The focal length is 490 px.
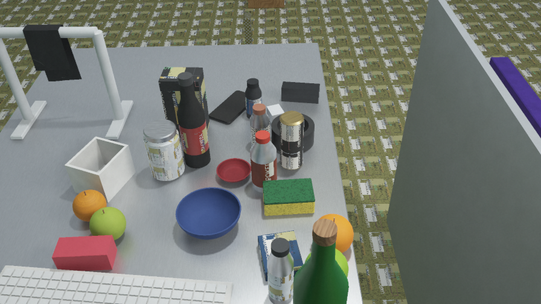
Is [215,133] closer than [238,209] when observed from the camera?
No

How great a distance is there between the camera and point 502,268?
3.485ft

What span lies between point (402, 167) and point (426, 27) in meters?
0.561

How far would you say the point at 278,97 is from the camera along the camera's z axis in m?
1.355

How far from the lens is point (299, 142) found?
3.524ft

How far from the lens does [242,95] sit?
1.353 m

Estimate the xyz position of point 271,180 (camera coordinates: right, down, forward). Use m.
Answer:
(0.002, 0.061, 1.042)

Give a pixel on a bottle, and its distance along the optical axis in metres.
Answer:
[252, 95], 1.229 metres

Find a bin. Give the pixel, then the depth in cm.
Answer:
(96, 162), 111.9 cm

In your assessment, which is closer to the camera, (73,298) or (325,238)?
(325,238)

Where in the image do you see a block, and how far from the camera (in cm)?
(85,253), 89.6 cm

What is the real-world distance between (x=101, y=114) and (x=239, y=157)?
42.2 cm

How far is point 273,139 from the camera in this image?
3.865ft

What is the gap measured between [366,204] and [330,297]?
1.641 metres

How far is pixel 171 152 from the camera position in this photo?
1054mm

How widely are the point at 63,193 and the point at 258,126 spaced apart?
45.8 centimetres

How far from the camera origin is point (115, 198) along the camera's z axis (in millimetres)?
1068

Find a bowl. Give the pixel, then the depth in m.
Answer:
(208, 213), 1.022 m

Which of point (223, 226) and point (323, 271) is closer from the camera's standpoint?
point (323, 271)

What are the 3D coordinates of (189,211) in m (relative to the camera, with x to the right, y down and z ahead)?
(-0.166, 0.123, 1.010)

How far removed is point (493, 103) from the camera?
1.086 m
